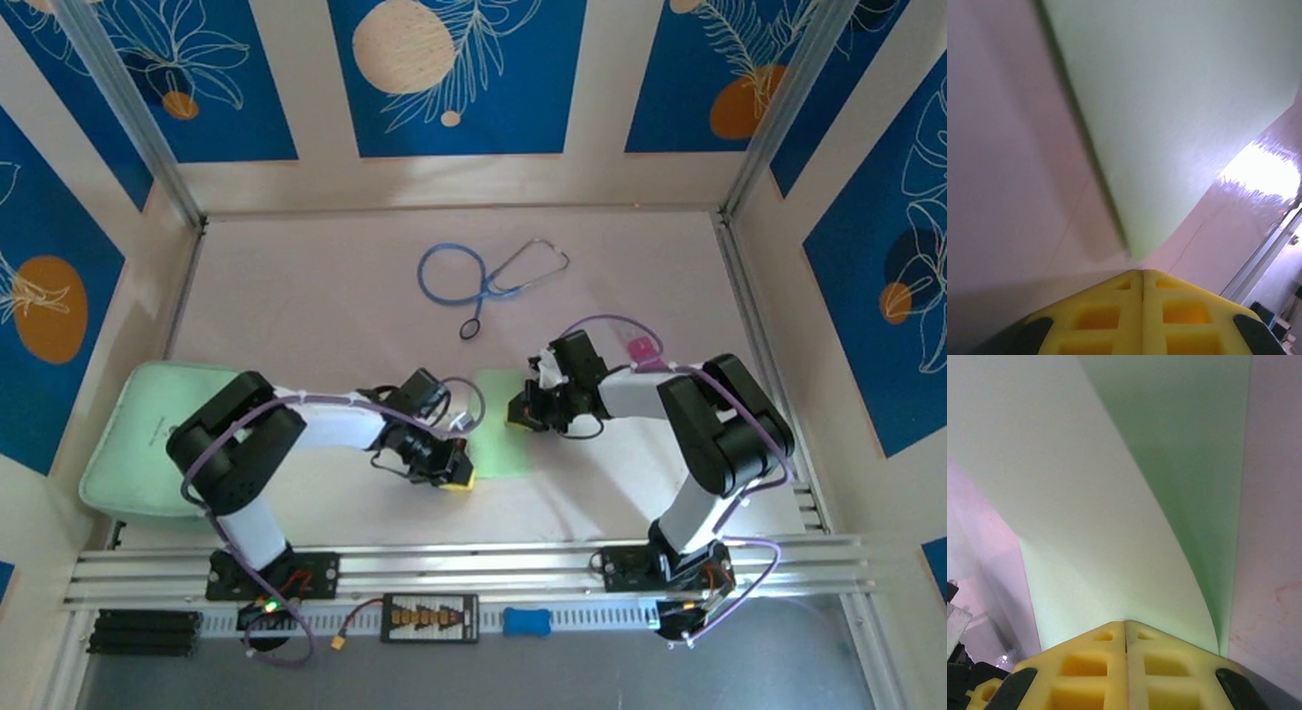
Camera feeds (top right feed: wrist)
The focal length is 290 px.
**Question:** How far from the camera would you say the surface at (1129,172) is?
**Answer:** 7.0 cm

**Question:** The surface at (947,49): more than 2 cm from the lens or not? Return a boolean.
**Answer:** true

**Question:** What's the 3D distance the surface at (1256,100) to the table at (976,185)?
**Answer:** 9.2 cm

**Question:** Looking at this photo, what's the depth of the table at (976,185)?
**Answer:** 4.6 cm

